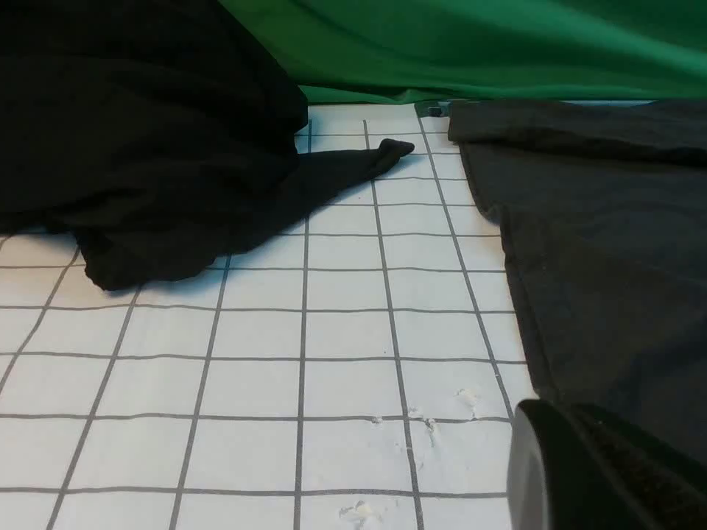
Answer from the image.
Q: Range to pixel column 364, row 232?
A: Depth: 16.9 inches.
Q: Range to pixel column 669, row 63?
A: Depth: 25.1 inches.
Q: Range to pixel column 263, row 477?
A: Depth: 10.8 inches.
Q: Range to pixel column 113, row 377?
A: Depth: 12.4 inches.
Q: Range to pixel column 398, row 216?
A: Depth: 17.6 inches.
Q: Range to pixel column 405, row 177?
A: Depth: 19.5 inches.
